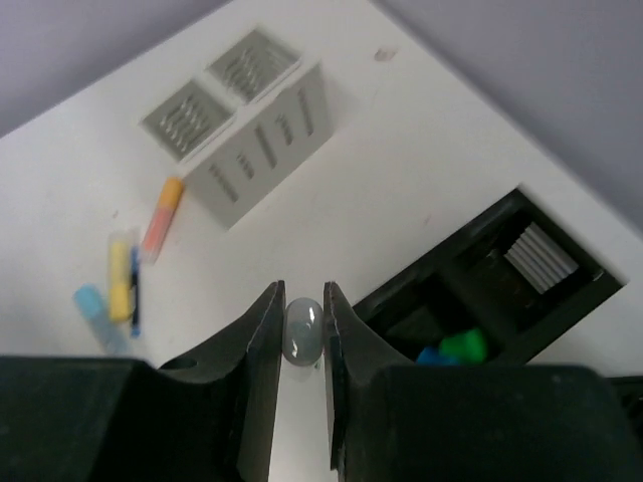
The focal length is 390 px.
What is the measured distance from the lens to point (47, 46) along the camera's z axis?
0.579 meters

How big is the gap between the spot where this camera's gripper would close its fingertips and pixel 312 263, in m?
0.315

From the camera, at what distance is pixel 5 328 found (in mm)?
493

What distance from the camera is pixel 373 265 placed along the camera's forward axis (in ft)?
1.484

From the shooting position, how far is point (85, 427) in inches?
1.20

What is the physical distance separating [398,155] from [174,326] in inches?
13.59

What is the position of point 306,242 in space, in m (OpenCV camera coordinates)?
(-0.018, -0.005, 0.475)

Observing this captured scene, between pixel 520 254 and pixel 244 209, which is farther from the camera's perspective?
pixel 244 209

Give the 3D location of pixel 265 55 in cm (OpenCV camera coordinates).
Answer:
(-6.6, -22.5, 46.0)

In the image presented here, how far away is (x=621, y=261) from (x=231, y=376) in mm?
483

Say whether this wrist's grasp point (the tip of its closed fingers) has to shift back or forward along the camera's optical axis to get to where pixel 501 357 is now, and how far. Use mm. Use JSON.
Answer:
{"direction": "forward", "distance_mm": 130}

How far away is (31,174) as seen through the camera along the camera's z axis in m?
0.578

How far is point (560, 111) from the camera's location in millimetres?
438

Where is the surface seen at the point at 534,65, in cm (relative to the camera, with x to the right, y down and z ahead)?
(23.6, -20.0, 43.0)

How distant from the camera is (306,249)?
47.1cm

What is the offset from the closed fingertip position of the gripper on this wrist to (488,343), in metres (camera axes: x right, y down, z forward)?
(0.133, 0.057, 0.148)

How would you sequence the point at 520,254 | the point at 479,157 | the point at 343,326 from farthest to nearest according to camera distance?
the point at 479,157 → the point at 520,254 → the point at 343,326

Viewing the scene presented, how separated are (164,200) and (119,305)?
0.466ft

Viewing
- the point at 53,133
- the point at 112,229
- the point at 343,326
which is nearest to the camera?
the point at 343,326

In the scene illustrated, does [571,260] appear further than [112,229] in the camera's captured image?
No

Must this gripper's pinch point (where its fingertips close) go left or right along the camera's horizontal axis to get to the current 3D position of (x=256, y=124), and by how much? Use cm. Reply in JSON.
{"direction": "left", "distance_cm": 6.0}

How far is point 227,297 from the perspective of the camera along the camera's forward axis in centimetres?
46.5

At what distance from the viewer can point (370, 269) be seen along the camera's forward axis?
45.1 centimetres

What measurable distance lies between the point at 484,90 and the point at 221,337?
0.544 metres

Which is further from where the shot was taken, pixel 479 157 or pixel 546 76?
pixel 479 157

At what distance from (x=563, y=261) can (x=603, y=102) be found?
194mm

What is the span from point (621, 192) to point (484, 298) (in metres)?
0.268
